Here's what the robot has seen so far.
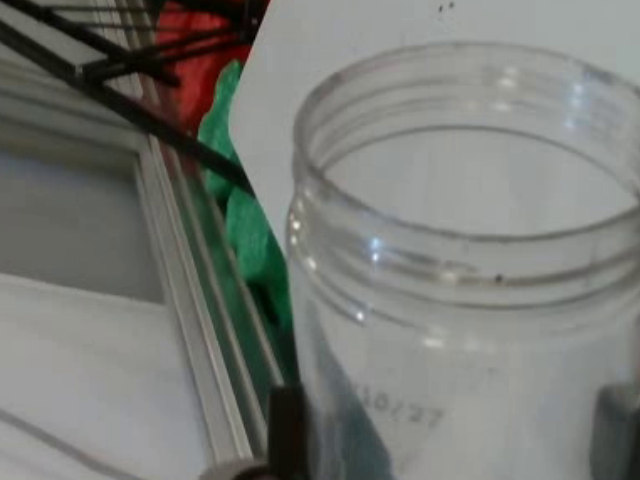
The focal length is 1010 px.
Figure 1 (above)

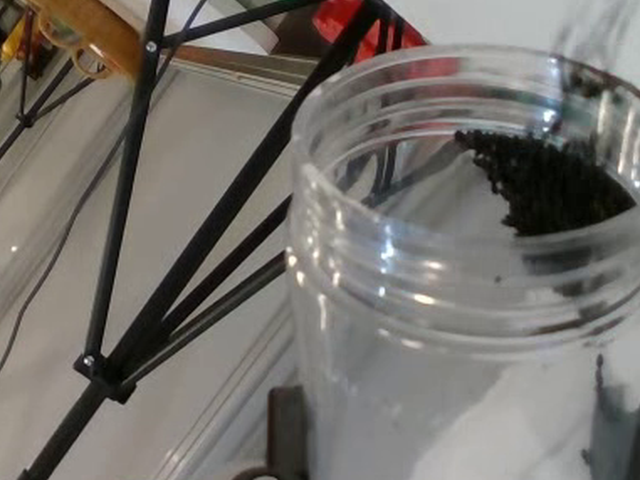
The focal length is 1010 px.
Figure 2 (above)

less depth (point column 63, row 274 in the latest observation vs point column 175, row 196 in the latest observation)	Point column 175, row 196 in the latest observation
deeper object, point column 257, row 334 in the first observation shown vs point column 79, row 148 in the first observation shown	Point column 79, row 148 in the first observation shown
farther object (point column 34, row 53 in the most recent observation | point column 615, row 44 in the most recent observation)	Point column 34, row 53 in the most recent observation
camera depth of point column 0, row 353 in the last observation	254.7 cm
